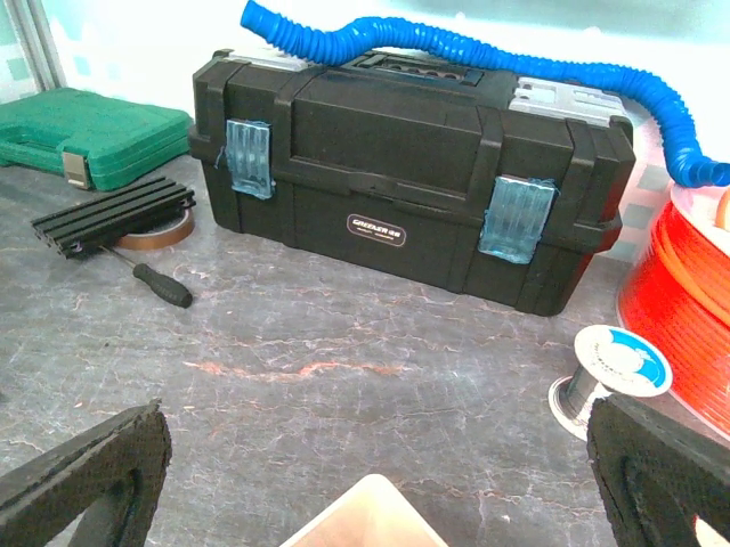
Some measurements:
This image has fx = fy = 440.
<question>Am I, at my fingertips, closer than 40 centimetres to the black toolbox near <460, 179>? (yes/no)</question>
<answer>Yes.</answer>
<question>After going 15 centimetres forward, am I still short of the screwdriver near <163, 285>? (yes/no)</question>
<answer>Yes.</answer>
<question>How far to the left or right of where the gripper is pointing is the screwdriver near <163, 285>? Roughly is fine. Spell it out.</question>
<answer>Nineteen centimetres left.</answer>
